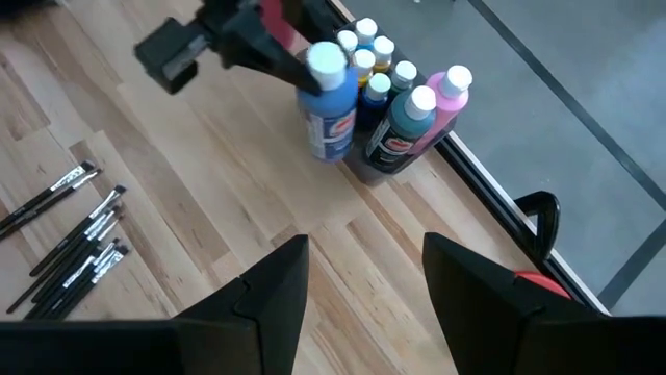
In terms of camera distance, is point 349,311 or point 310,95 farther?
point 349,311

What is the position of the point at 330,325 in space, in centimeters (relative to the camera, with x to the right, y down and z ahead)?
(-1.2, 16.8, 41.7)

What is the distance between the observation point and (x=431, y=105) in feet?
1.092

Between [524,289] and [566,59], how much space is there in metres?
2.193

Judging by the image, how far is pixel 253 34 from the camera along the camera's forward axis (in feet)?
0.743

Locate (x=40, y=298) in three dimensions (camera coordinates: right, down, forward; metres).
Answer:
(-0.335, 0.121, 0.372)

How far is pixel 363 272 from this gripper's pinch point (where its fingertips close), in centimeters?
34.5

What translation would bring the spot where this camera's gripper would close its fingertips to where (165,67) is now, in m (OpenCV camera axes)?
(-0.119, -0.095, 0.099)

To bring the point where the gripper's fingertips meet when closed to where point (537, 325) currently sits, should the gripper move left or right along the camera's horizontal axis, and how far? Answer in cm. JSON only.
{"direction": "right", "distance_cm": 2.2}

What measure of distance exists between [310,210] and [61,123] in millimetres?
343

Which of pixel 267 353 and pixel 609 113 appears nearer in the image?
pixel 267 353

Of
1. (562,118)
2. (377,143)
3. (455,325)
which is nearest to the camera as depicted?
(455,325)

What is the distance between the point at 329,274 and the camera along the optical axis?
1.425 feet

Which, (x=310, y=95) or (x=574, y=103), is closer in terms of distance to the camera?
(x=310, y=95)

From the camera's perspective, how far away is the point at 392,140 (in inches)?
15.08

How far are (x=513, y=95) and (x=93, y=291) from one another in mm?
1800

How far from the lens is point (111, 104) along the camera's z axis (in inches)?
17.75

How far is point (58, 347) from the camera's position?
1.36 inches

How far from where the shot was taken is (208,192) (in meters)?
0.439

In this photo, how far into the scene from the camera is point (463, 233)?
48.0 cm

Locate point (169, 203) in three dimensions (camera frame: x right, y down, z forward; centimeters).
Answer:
(-21.8, 1.8, 42.7)

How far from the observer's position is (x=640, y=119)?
1.746 m

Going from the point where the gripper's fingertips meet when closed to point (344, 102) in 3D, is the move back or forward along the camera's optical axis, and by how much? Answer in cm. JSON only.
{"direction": "forward", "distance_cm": 16.1}

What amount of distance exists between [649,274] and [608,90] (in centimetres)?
94.9

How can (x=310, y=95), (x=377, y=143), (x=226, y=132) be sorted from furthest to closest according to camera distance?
(x=226, y=132), (x=377, y=143), (x=310, y=95)

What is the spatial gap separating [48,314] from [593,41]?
247.5 centimetres

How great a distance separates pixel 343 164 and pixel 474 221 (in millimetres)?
206
